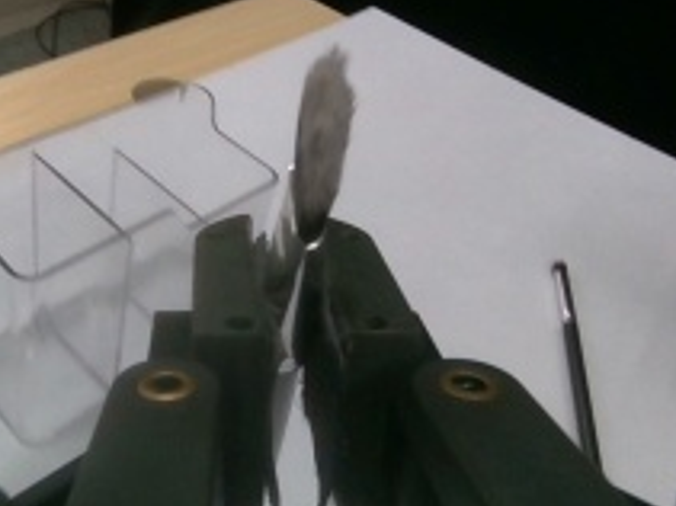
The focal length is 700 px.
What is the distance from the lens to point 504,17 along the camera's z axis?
1120 mm

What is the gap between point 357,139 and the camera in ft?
1.61

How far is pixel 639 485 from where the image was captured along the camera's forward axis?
34.5 centimetres

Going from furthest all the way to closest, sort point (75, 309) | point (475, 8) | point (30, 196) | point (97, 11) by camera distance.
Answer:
point (97, 11), point (475, 8), point (30, 196), point (75, 309)

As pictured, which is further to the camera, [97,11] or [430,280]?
[97,11]

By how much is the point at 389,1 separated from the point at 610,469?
105.7 cm

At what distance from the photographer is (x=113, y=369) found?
10.87 inches

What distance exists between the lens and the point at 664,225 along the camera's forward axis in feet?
1.68

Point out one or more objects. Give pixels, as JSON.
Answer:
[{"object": "makeup brush", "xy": [325, 126]}]

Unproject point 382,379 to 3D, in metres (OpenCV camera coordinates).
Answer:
(0.005, 0.014, 0.080)

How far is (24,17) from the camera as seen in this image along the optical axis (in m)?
1.80

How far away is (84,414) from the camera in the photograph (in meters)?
0.28

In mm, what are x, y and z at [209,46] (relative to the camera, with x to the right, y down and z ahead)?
(-109, -175, 575)

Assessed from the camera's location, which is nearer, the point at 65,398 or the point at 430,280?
the point at 65,398

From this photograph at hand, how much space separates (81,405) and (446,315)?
200mm

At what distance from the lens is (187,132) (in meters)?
0.31

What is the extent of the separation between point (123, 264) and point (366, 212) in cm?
22.4

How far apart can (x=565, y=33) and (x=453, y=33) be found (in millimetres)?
187
